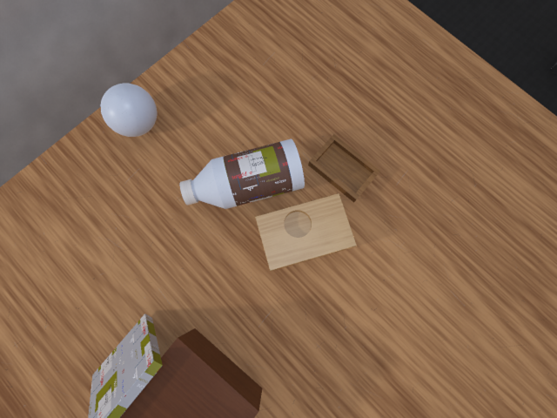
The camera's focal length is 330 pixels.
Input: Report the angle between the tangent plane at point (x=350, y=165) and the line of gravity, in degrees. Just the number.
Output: 90
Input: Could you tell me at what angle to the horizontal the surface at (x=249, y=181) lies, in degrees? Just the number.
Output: 30
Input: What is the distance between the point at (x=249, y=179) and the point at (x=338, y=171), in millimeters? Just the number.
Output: 130
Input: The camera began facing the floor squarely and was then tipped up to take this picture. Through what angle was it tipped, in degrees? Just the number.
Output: 13
